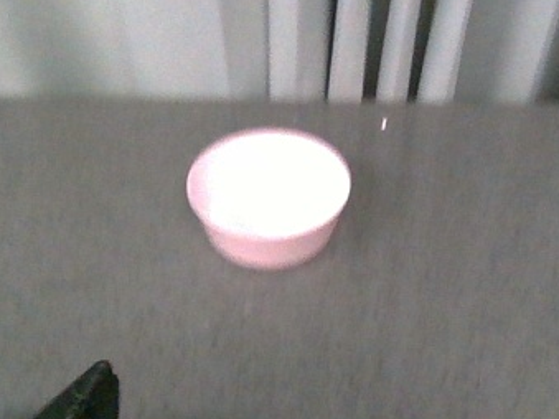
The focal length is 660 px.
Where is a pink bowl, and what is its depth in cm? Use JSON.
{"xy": [267, 190], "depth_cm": 52.9}
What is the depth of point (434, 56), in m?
0.607
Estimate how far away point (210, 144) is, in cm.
58.9
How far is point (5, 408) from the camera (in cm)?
39.3
